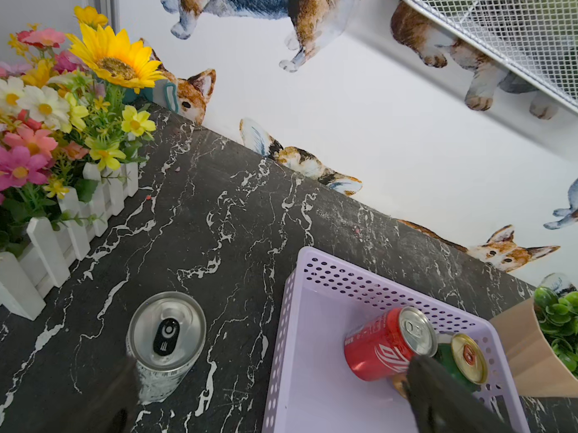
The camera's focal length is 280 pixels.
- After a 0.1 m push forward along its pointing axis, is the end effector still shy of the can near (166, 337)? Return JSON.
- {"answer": false}
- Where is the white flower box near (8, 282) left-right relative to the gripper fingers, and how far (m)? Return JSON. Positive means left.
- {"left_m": 0.226}
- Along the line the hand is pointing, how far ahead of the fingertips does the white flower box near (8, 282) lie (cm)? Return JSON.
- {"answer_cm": 12.1}
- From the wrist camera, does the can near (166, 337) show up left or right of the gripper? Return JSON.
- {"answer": "left"}
